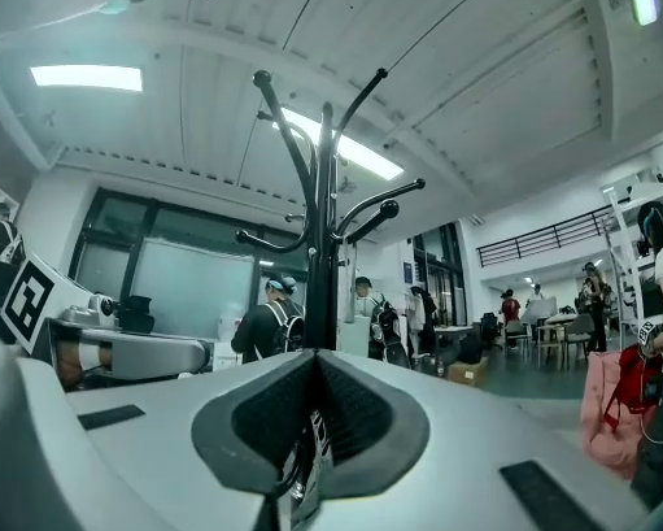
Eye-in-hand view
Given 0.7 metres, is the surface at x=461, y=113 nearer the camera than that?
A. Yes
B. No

B

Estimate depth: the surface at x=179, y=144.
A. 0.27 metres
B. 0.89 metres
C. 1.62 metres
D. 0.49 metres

C

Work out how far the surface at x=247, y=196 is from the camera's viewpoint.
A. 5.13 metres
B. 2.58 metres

B

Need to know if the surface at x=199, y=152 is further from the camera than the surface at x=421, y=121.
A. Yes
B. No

A

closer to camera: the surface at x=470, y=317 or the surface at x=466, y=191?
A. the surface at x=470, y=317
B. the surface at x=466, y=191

B

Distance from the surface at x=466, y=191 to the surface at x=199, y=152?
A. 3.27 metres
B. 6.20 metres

A

